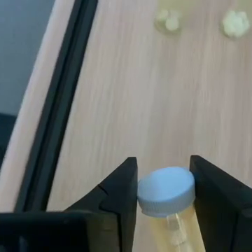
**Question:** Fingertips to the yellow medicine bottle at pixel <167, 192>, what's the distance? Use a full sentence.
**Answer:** The straight-line distance between the gripper tips and the yellow medicine bottle at pixel <167, 192> is 0.8 inches.

